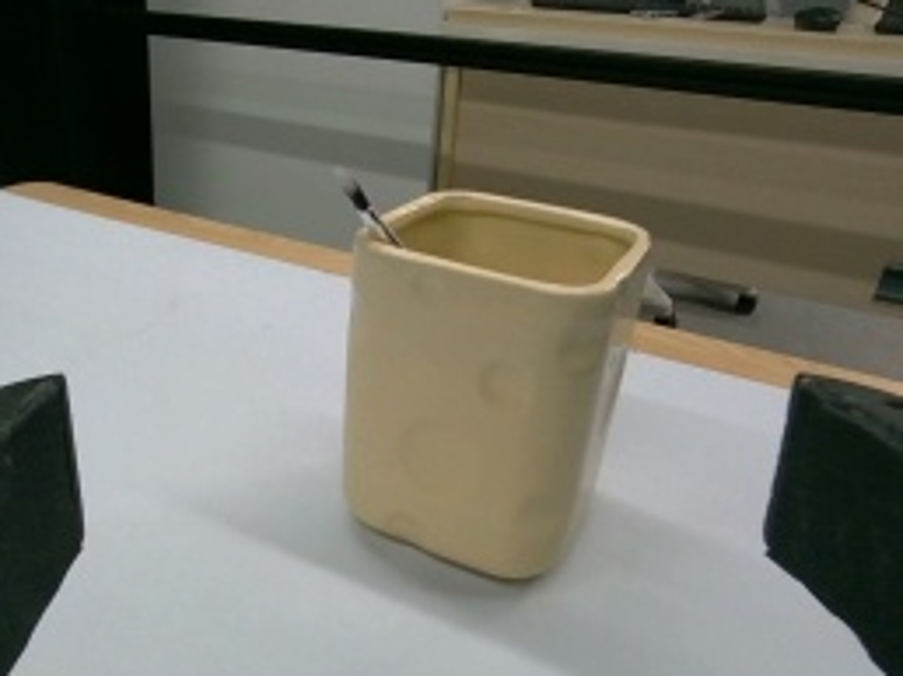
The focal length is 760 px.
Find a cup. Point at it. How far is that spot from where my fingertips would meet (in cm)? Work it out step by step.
Where the fingertips would meet: pixel (415, 401), depth ≈ 11.2 cm
Cup: pixel (488, 387), depth ≈ 21.9 cm
Forward = object depth − fingertip depth = 21.9 − 11.2 = 10.7 cm
Right of the fingertips ≈ 2.9 cm
Down from the fingertips ≈ 0.2 cm
Straight-line distance = √(forward² + right² + down²) = √(10.7² + 2.9² + 0.2²) = 11.1 cm
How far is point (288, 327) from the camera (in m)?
0.43
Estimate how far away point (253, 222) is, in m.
1.84
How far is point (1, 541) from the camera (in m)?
0.07
